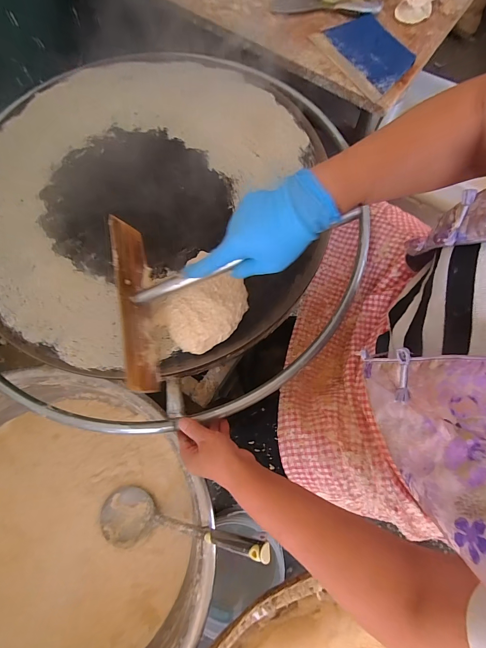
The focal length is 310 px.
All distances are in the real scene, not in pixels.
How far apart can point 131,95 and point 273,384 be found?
55.1 centimetres

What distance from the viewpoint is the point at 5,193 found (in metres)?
0.524

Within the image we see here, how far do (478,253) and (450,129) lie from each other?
0.465 ft

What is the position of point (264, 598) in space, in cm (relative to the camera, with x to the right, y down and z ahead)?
(3.5, 41.7, 45.4)

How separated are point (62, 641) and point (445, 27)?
1337 millimetres

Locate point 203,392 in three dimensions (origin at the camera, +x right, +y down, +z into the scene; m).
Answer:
(-0.077, 0.141, 0.632)

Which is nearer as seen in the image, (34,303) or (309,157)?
(34,303)

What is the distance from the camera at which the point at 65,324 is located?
0.448 m

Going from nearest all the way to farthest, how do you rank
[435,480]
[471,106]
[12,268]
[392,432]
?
[435,480], [392,432], [471,106], [12,268]

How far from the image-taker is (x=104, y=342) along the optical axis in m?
0.438

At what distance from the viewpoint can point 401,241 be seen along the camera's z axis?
0.529m

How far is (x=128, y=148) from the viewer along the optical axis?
0.532m

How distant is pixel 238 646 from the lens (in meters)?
0.443

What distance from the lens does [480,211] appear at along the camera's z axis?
0.724 feet

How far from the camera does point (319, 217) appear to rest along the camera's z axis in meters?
0.298

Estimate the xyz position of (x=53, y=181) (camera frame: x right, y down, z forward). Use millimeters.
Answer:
(-299, -224, 523)

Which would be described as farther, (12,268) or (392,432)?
(12,268)

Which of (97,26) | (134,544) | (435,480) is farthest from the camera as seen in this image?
(97,26)

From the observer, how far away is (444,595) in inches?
9.30

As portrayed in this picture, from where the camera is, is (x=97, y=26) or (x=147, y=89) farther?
(x=97, y=26)

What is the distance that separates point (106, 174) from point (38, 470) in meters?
0.589

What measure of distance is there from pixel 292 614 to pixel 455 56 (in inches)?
79.20

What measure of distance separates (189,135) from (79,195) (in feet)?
0.666
